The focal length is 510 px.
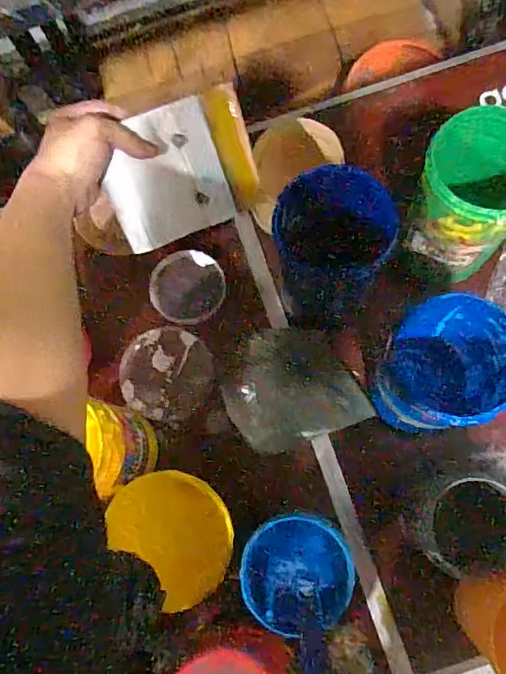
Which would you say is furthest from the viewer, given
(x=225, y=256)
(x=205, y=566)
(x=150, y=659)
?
(x=225, y=256)

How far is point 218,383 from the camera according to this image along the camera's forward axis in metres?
0.510

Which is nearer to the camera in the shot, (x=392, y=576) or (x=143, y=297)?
(x=392, y=576)

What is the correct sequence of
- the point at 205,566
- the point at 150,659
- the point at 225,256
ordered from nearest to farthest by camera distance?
the point at 150,659
the point at 205,566
the point at 225,256

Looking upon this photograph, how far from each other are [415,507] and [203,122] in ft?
1.287

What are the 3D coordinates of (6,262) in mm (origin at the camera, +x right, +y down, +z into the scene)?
(-147, -44, 309)

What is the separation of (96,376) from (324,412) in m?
0.231

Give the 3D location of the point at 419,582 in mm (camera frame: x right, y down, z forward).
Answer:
(154, 227, 455)

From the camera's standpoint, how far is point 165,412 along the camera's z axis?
51.3cm

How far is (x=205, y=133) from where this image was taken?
0.427 m

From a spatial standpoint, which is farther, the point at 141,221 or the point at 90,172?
the point at 141,221

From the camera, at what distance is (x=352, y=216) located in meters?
0.508

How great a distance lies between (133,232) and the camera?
1.442ft

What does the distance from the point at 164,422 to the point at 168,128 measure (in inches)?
10.67

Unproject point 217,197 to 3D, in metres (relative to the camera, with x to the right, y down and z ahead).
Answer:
(-0.031, -0.121, 0.448)

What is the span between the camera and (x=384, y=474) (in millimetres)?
484

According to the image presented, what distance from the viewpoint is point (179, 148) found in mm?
427

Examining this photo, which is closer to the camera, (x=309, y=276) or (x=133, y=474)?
(x=133, y=474)

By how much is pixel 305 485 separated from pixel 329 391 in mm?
95

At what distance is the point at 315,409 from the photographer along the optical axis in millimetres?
498

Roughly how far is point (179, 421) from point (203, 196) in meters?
0.219

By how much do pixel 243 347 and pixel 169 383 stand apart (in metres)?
0.085

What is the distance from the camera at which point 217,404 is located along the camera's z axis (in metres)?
0.508
